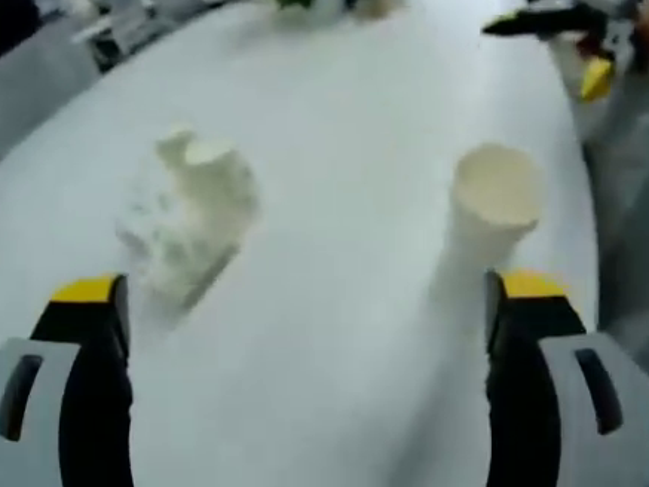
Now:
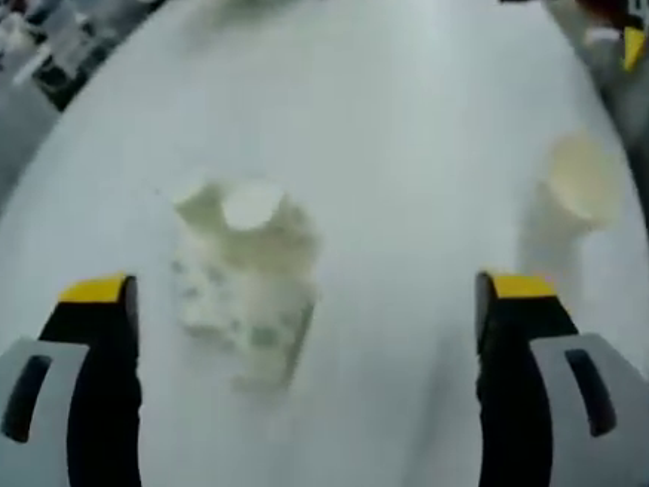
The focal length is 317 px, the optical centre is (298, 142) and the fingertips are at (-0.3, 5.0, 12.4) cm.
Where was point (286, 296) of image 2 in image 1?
[207, 229]
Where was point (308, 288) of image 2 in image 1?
[235, 239]
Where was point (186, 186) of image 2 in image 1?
[169, 130]
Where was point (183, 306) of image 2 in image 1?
[129, 218]
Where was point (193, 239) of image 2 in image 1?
[158, 172]
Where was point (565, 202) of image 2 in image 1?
[473, 205]
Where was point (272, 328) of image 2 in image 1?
[184, 247]
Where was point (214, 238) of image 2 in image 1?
[173, 173]
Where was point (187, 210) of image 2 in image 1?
[162, 148]
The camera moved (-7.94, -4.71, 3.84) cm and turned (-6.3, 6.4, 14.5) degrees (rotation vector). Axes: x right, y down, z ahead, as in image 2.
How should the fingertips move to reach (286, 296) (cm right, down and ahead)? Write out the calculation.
Same point in image 1: (207, 229)
Lens distortion: noticeable, but triangulation still works here
With the camera's turn undone = (207, 229) rotated by (6.3, -6.4, -14.5) degrees = (192, 220)
Shift in x = 192 − 286 = -94 px
Pixels from centre = 192 − 298 = -106 px
Depth = (focal length × move right − pixels from centre × move ahead) ÷ shift = (317 × (-7.94) − (-106) × 3.84) ÷ (-94) = (-2516.98 − (-407.04)) ÷ (-94) = -2109.94 ÷ (-94) = 22.4 cm
Right of the camera ≈ -1.0 cm
Down from the camera ≈ 11.9 cm
Offset = (right, down, depth) − fingertips = (-1.0, 11.9, 22.4) − (-0.3, 5.0, 12.4) = (-0.7, 6.9, 10.0) cm
Between the fingers? no
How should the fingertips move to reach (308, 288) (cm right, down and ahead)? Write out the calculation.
Same point in image 1: (235, 239)
Lens distortion: small
With the camera's turn undone = (235, 239) rotated by (6.3, -6.4, -14.5) degrees = (222, 221)
Shift in x = 222 − 308 = -86 px
Pixels from centre = 222 − 298 = -76 px
Depth = (focal length × move right − pixels from centre × move ahead) ÷ shift = (317 × (-7.94) − (-76) × 3.84) ÷ (-86) = (-2516.98 − (-291.84)) ÷ (-86) = -2225.14 ÷ (-86) = 25.9 cm
Right of the camera ≈ 0.8 cm
Down from the camera ≈ 12.9 cm
Offset = (right, down, depth) − fingertips = (0.8, 12.9, 25.9) − (-0.3, 5.0, 12.4) = (1.1, 7.9, 13.5) cm
Between the fingers? no
